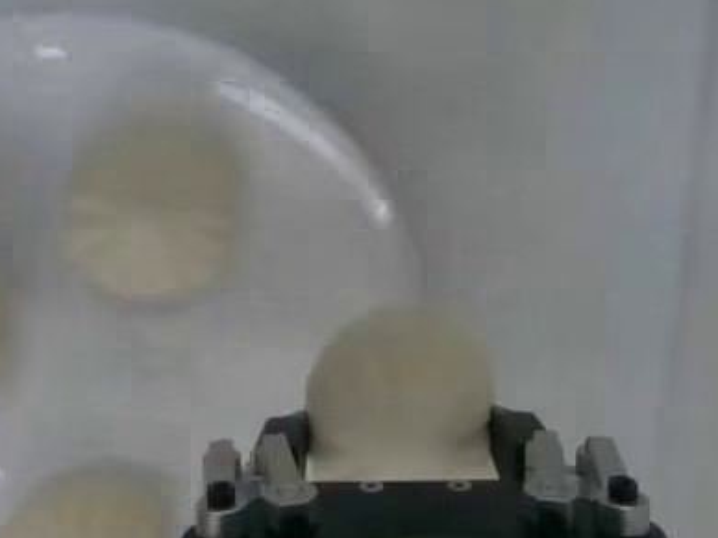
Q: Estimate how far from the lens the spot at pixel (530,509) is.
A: 150 mm
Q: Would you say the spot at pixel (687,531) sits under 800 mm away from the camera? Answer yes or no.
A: Yes
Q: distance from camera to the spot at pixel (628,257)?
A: 405 mm
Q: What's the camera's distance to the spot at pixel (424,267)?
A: 355 mm
